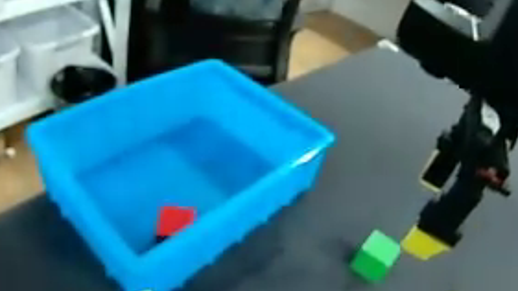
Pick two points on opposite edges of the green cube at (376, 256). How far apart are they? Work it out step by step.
True size ~ 4.3 cm
Opposite edges: (362, 278), (389, 238)
Size in pixels = sqrt((389 - 362)**2 + (278 - 238)**2) = 48 px
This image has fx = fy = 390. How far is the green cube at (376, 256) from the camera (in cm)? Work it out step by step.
Distance from the camera = focal length * true size / size in pixels = 390 * 4.3 / 48 = 34.9 cm
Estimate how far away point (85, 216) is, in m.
0.222
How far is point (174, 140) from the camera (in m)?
0.402
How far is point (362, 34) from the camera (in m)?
3.142
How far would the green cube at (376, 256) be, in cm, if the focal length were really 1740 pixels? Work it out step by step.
Distance from the camera = focal length * true size / size in pixels = 1740 * 4.3 / 48 = 155.9 cm
